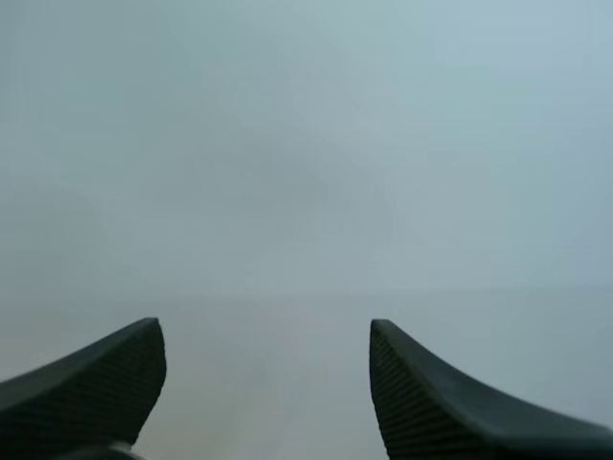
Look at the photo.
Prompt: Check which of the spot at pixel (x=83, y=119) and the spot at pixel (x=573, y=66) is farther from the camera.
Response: spot at pixel (x=83, y=119)

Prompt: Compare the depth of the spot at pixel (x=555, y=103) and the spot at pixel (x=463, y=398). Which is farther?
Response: spot at pixel (x=555, y=103)

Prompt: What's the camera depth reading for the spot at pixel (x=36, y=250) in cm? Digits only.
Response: 30.9

